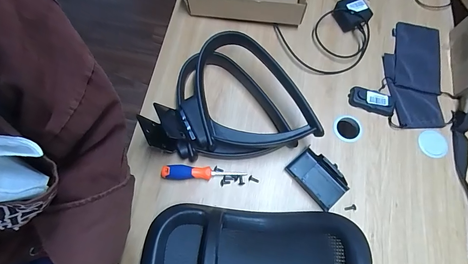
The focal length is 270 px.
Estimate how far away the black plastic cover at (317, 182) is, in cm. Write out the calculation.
Edge pixels: (298, 155), (340, 198)
True size parallel to the image plane: about 13.1 cm
Size in the image = sqrt((340 - 298)^2 + (198 - 155)^2) = 60 px
Distance = focal length * true size / size in the image = 270 * 13.1 / 60 = 59.0 cm
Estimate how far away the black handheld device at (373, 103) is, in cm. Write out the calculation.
Edge pixels: (348, 95), (393, 107)
True size parallel to the image plane: about 11.6 cm
Size in the image = sqrt((393 - 348)^2 + (107 - 95)^2) = 47 px
Distance = focal length * true size / size in the image = 270 * 11.6 / 47 = 66.6 cm
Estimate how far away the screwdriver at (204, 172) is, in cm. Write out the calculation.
Edge pixels: (160, 173), (247, 173)
True size parallel to the image plane: about 19.1 cm
Size in the image = 247 - 160 = 87 px
Distance = focal length * true size / size in the image = 270 * 19.1 / 87 = 59.3 cm
